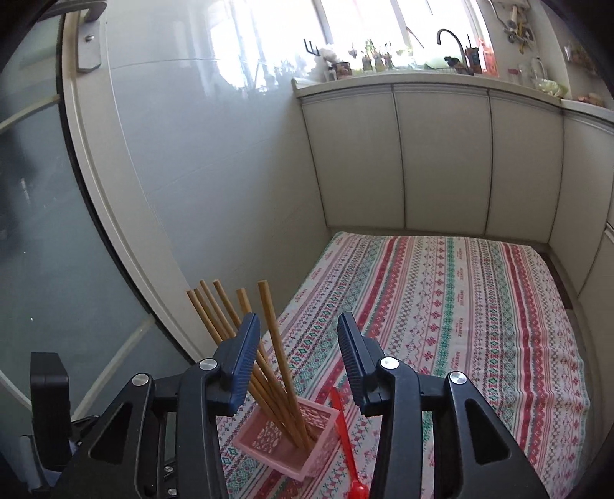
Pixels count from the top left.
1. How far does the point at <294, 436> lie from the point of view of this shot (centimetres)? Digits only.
20.4
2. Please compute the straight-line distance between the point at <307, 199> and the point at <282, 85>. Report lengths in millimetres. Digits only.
513
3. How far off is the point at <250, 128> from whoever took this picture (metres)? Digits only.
0.646
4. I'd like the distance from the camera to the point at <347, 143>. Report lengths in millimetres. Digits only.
916
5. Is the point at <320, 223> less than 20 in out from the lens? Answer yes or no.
no
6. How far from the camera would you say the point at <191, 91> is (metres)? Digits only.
0.429
